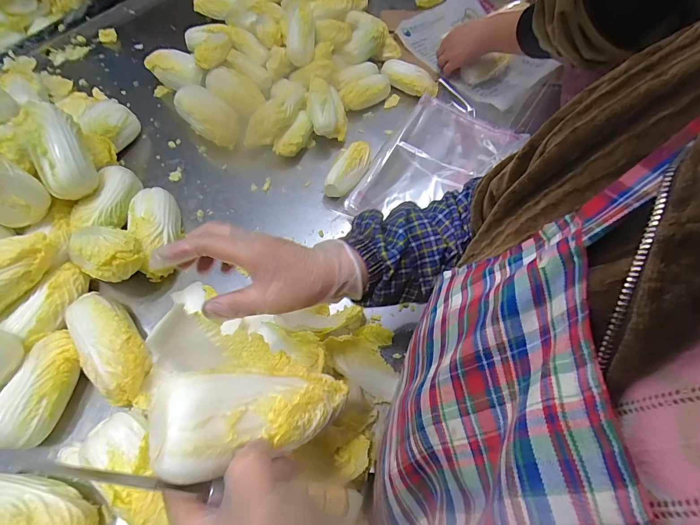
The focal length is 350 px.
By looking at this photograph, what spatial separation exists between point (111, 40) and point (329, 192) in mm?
713

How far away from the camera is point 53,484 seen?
39.6 cm

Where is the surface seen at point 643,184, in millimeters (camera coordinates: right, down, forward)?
(136, -36, 164)

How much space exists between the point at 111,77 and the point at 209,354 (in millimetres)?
810

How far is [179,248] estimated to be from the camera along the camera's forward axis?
295 millimetres

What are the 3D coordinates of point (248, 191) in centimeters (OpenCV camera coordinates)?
(-18.6, -13.1, 65.1)

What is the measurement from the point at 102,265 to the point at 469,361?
18.54 inches

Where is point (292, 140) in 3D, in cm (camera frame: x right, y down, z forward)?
(-10.7, -22.6, 65.6)

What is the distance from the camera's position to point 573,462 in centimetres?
13.9

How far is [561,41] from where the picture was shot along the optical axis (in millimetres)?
482

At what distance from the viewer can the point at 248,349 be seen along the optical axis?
1.058 feet

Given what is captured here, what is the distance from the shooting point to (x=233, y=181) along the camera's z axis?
2.168 ft

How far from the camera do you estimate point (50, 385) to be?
0.430 m

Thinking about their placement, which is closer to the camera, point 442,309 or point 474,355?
point 474,355

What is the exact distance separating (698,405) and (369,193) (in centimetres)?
49.8

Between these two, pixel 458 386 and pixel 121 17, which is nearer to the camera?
pixel 458 386

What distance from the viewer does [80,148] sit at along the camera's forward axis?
1.736ft

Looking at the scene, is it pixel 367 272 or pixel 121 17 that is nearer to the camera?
pixel 367 272

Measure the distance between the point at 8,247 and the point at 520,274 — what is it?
58.9 cm

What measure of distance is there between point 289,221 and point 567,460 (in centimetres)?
52.9

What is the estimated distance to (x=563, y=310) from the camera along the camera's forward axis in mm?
168

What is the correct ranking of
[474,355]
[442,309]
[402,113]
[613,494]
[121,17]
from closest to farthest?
[613,494] → [474,355] → [442,309] → [402,113] → [121,17]

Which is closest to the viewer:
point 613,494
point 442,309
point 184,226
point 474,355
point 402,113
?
point 613,494
